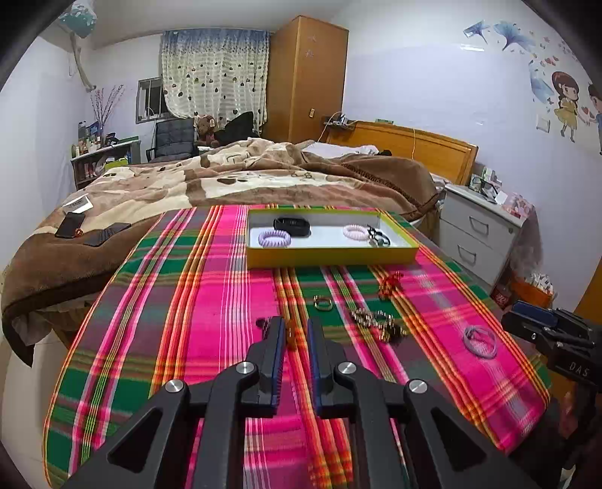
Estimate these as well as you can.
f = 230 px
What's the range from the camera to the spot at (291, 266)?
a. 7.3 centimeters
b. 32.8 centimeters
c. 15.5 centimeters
b
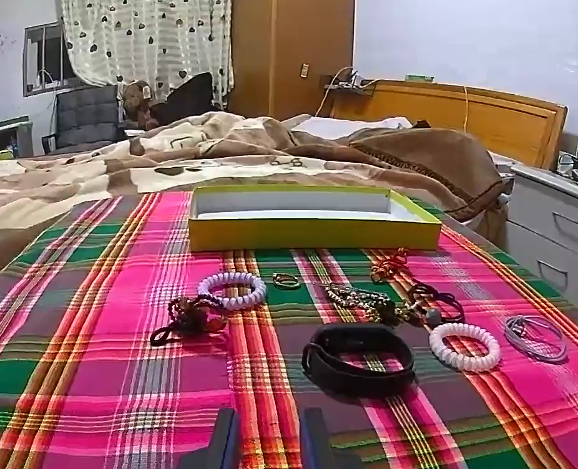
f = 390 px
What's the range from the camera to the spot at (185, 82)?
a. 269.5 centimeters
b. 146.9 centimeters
a
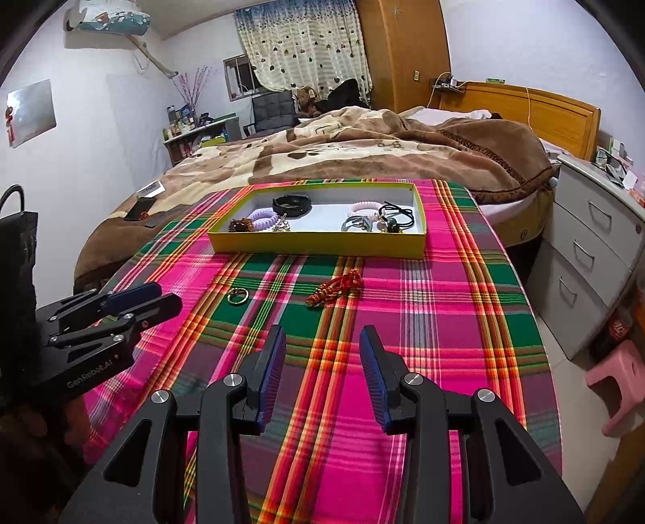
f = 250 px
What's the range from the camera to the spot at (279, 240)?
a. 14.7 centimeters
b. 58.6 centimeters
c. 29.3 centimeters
c
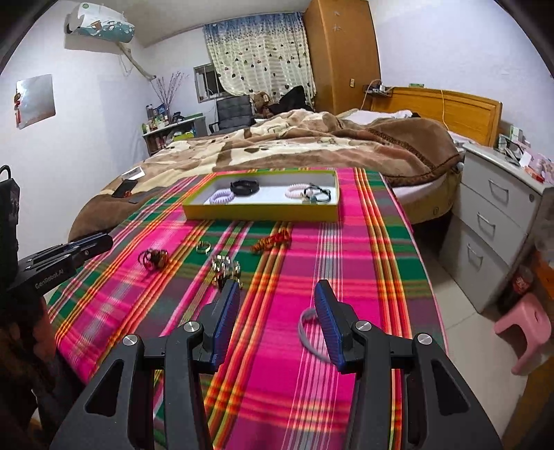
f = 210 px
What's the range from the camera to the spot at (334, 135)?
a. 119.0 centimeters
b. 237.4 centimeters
a
